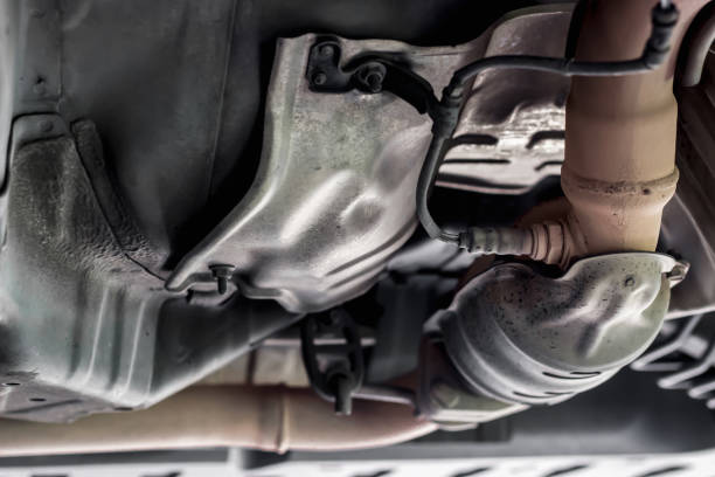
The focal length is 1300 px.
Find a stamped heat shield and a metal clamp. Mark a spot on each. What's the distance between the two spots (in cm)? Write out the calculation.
Stamped heat shield: at (339, 172), depth ≈ 112.0 cm
Metal clamp: at (367, 75), depth ≈ 106.6 cm
Offset across the image ≈ 8.1 cm
Depth offset = 112.0 − 106.6 = 5.4 cm
Straight-line distance = √(offset across the image² + depth offset²) = √(8.1² + 5.4²) = 9.7 cm
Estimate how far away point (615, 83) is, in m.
0.992
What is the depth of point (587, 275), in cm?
109.2
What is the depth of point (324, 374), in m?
1.475
